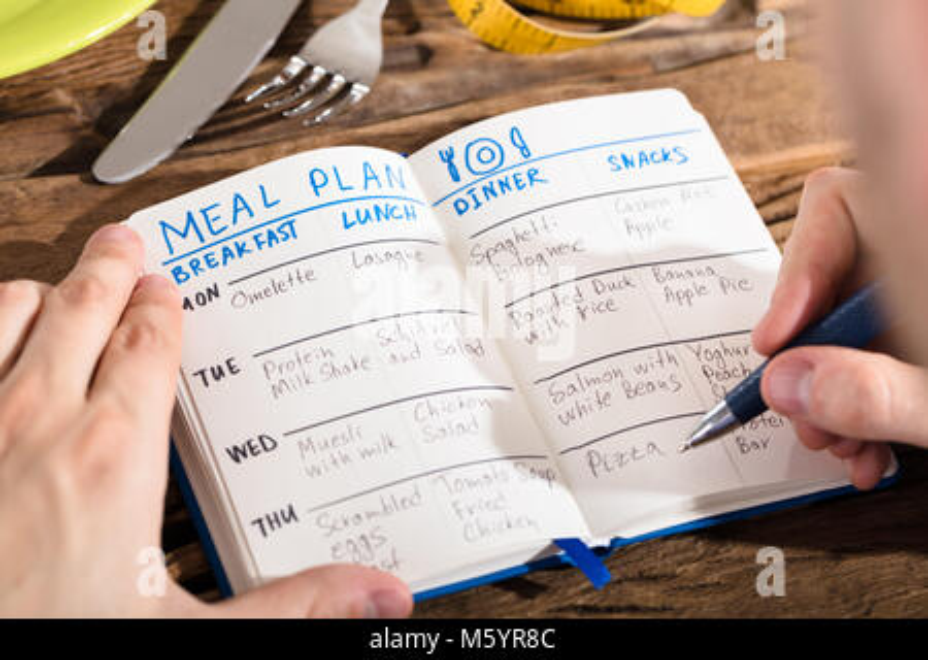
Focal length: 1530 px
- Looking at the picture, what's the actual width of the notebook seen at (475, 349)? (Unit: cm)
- roughly 18.6 cm
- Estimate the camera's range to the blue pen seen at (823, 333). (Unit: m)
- roughly 0.448 m
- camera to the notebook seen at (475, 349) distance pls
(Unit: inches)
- roughly 18.9 in
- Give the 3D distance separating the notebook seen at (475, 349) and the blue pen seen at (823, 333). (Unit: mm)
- roughly 107 mm
